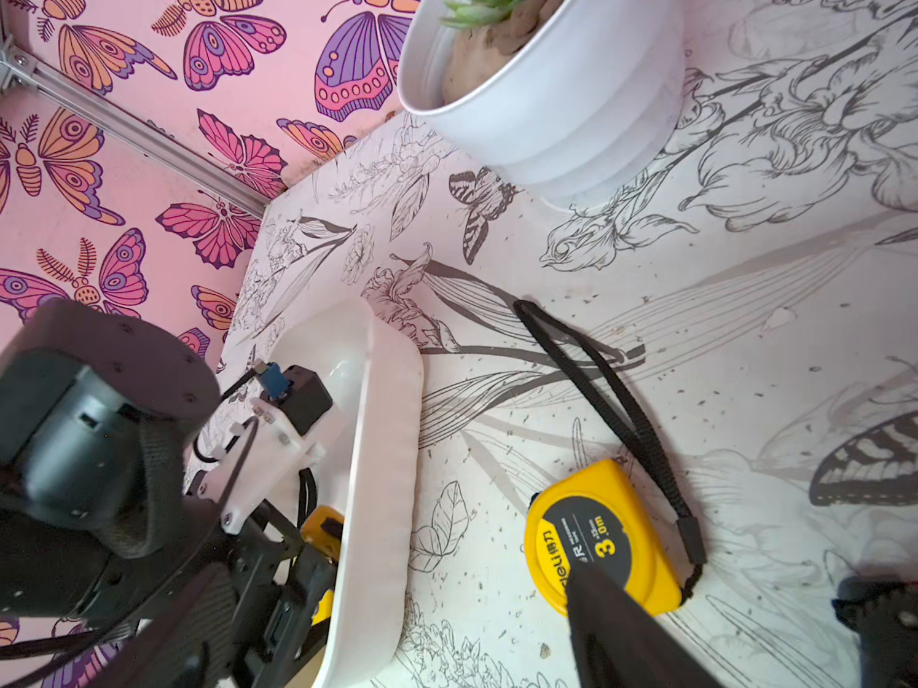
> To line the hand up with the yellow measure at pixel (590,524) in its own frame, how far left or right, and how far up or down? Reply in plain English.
In gripper coordinates, pointing the fingers straight at the yellow measure at pixel (590,524) calls for a shift of 8cm to the right and 5cm down.
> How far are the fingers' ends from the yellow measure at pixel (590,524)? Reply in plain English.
The distance separating the yellow measure at pixel (590,524) from the fingertips is 12cm.
